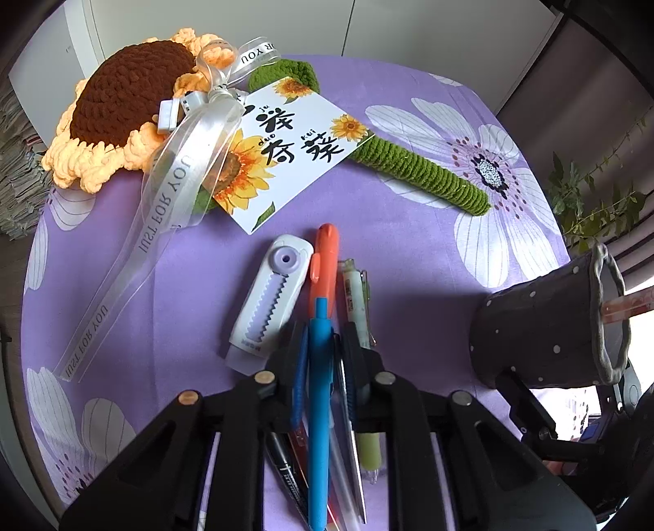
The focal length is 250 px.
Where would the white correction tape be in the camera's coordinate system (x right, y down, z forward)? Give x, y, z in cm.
(-3.0, 1.8, 12.2)
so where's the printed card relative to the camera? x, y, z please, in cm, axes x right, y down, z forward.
(-2.5, -6.6, 13.7)
